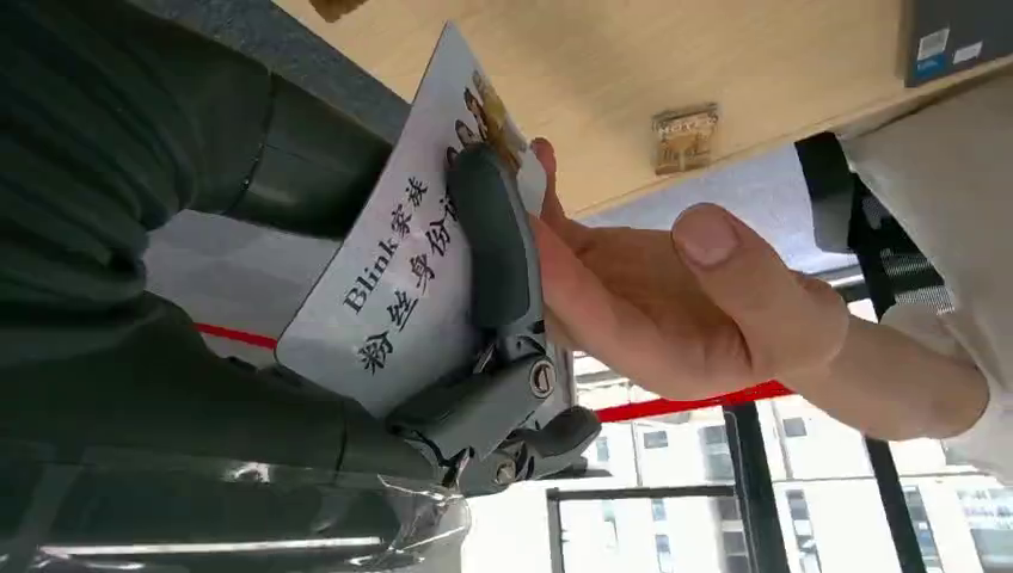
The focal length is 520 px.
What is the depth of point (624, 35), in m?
0.366
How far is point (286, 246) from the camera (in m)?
2.272
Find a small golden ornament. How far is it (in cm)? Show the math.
Position in the image: (683, 136)
Opposite edges: (657, 140), (711, 137)
Apparent span = √((711 - 657)² + (140 - 137)²) = 54 px
True span ≈ 5.0 cm
Distance = focal length × true span / apparent span = 520 × 5.0 / 54 = 48.1 cm
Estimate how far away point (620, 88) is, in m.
0.416
